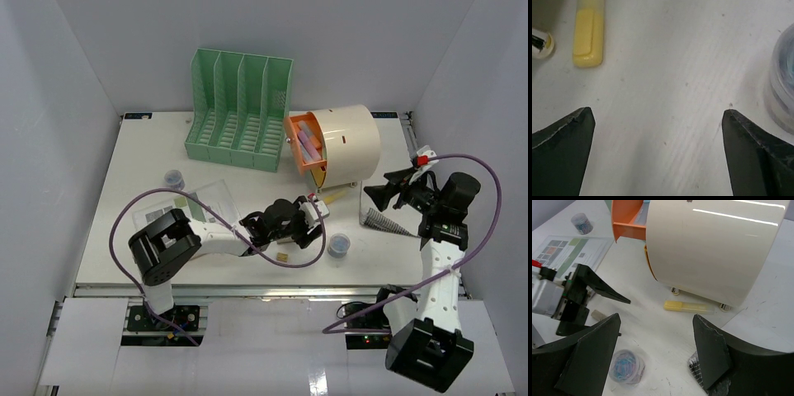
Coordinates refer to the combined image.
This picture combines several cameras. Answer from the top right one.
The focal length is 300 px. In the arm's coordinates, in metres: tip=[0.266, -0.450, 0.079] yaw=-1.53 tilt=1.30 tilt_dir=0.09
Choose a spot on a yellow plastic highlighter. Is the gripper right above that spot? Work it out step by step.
Yellow plastic highlighter: at (589, 11)
Going straight down, the gripper lands at: (675, 141)
Error right in the image: about -0.066 m
Error up in the image: about 0.103 m
Image right, in the arm's axes = (cos(yaw), sin(yaw)) = (cos(-1.53), sin(-1.53)) = (0.041, -0.999)
Image up, in the arm's axes = (-sin(yaw), cos(yaw)) = (0.999, 0.041)
Move = error right * image right + error up * image up = -0.066 * (0.041, -0.999) + 0.103 * (0.999, 0.041) = (0.100, 0.070) m
Target = tip + move = (0.266, -0.450) + (0.100, 0.070) = (0.366, -0.380) m
Distance to move = sqrt(0.100^2 + 0.070^2) = 0.122 m
Lined up (within 0.02 m)? 0.122 >= 0.02, so no
